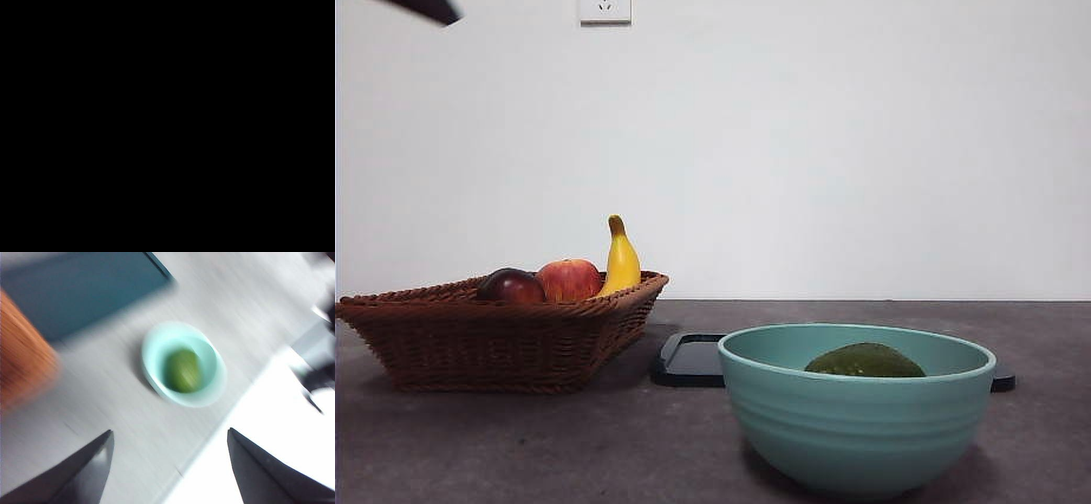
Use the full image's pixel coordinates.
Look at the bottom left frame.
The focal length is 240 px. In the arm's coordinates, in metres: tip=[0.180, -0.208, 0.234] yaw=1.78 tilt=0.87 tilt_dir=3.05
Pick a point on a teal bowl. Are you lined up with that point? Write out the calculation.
Teal bowl: pixel (152, 352)
Where the gripper would land if lowered vertically: (116, 472)
Gap right in the image ≈ 0.033 m
Gap up in the image ≈ 0.170 m
Image right, in the arm's axes = (cos(yaw), sin(yaw)) = (cos(1.78), sin(1.78)) = (-0.208, 0.978)
Image up, in the arm's axes = (-sin(yaw), cos(yaw)) = (-0.978, -0.208)
Move = gap right · image right + gap up · image up = 0.033 · (-0.208, 0.978) + 0.170 · (-0.978, -0.208) = (-0.173, -0.003) m
Target = tip + move = (0.180, -0.208) + (-0.173, -0.003) = (0.007, -0.211) m
Distance to move = √((-0.173)² + (-0.003)²) = 0.173 m
Lined up (within 0.02 m)? 0.173 ≥ 0.02, so no
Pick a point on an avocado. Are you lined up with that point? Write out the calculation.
Avocado: pixel (182, 371)
Where the gripper would land if lowered vertically: (116, 472)
Gap right in the image ≈ 0.074 m
Gap up in the image ≈ 0.135 m
Image right, in the arm's axes = (cos(yaw), sin(yaw)) = (cos(1.78), sin(1.78)) = (-0.208, 0.978)
Image up, in the arm's axes = (-sin(yaw), cos(yaw)) = (-0.978, -0.208)
Move = gap right · image right + gap up · image up = 0.074 · (-0.208, 0.978) + 0.135 · (-0.978, -0.208) = (-0.147, 0.044) m
Target = tip + move = (0.180, -0.208) + (-0.147, 0.044) = (0.033, -0.164) m
Distance to move = √((-0.147)² + 0.044²) = 0.153 m
Lined up (within 0.02 m)? 0.153 ≥ 0.02, so no
